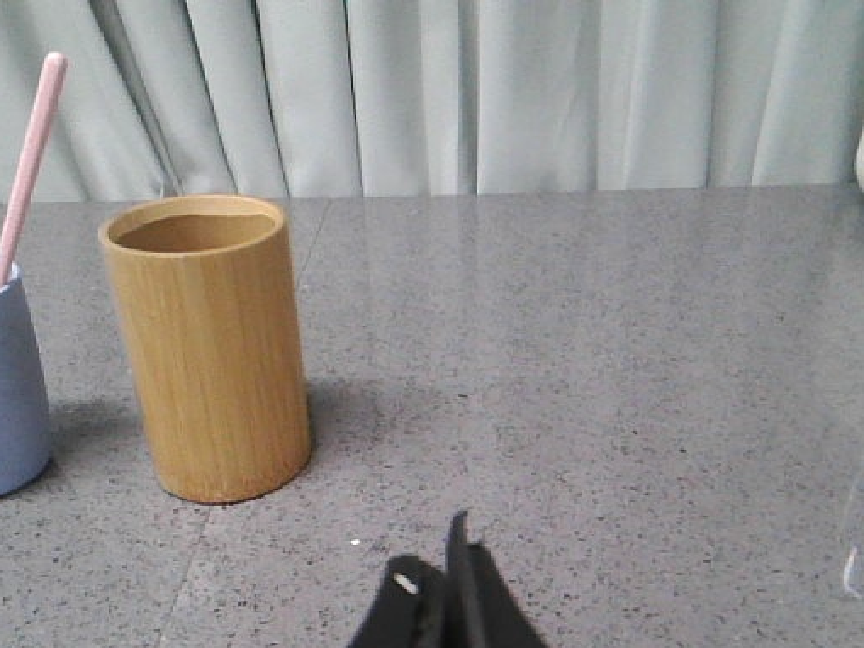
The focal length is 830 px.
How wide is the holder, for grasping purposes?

7.9 centimetres.

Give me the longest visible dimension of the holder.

14.9 centimetres.

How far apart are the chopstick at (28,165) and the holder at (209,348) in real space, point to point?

10.8 centimetres.

